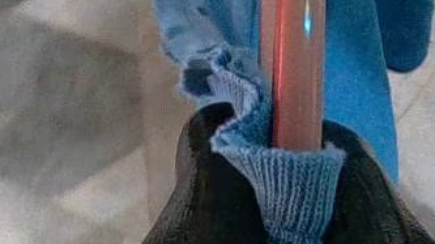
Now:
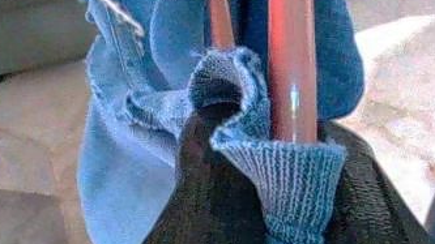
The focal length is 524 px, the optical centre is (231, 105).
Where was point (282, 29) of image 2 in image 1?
moved
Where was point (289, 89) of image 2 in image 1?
moved
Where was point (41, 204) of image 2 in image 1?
[120, 60]
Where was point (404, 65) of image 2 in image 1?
out of view
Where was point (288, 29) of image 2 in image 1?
moved
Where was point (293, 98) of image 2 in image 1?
moved
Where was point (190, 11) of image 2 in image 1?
moved
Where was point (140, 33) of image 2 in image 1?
moved
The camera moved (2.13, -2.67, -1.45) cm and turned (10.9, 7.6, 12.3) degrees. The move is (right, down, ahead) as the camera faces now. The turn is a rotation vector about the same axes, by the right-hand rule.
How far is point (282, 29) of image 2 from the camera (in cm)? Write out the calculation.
Match in image 1: it moved, so can't triangulate
Estimated depth ≈ 7.1 cm
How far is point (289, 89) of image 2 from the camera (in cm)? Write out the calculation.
Match in image 1: it moved, so can't triangulate
Estimated depth ≈ 7.0 cm
